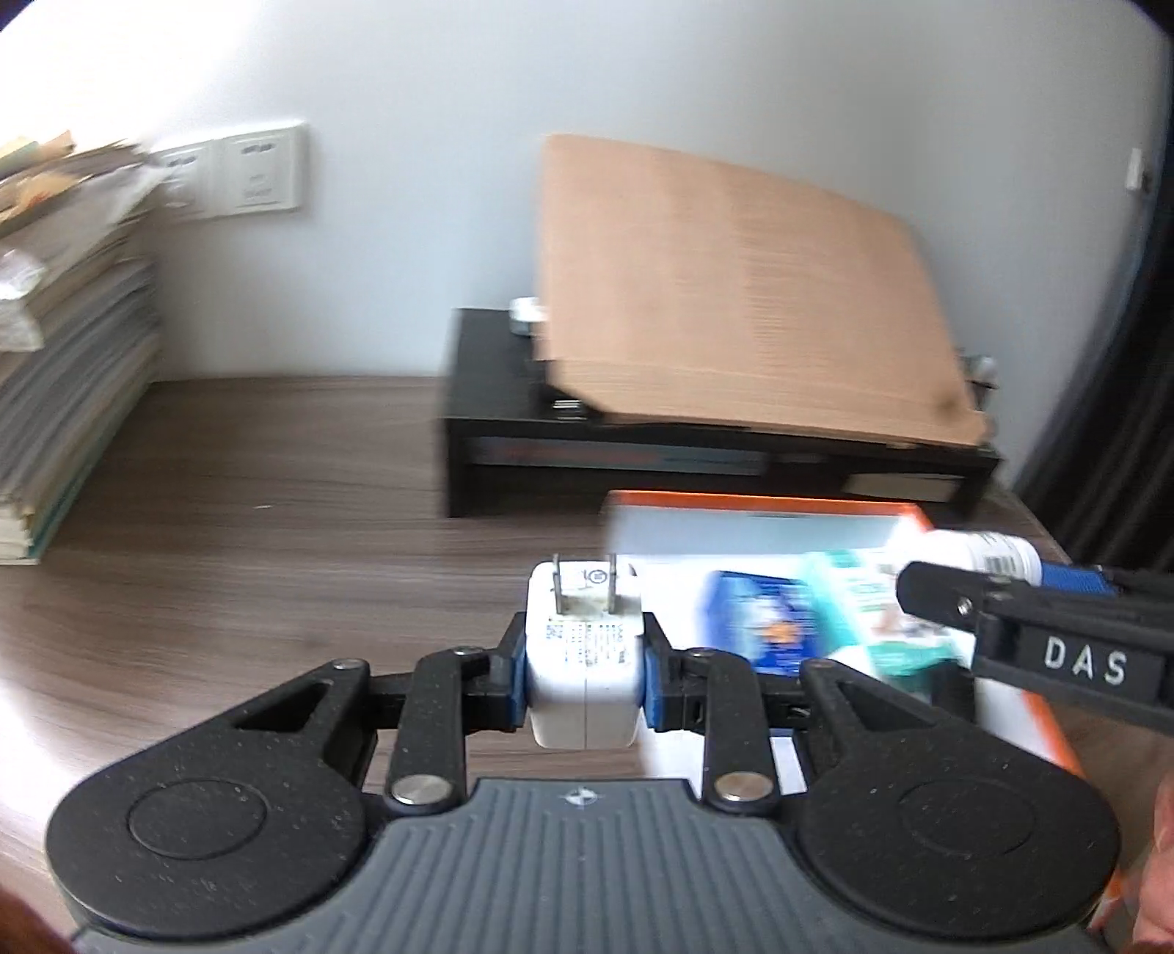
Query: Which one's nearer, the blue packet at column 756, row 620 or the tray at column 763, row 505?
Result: It's the blue packet.
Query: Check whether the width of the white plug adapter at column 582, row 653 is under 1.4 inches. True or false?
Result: true
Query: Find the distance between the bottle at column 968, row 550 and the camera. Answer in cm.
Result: It's about 13.6 centimetres away.
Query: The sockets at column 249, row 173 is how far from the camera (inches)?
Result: 13.6 inches, roughly.
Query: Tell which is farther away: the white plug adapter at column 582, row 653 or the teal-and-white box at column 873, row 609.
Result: The teal-and-white box is the more distant one.
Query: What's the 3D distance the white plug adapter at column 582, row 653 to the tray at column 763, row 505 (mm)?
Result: About 246 millimetres, straight-line.
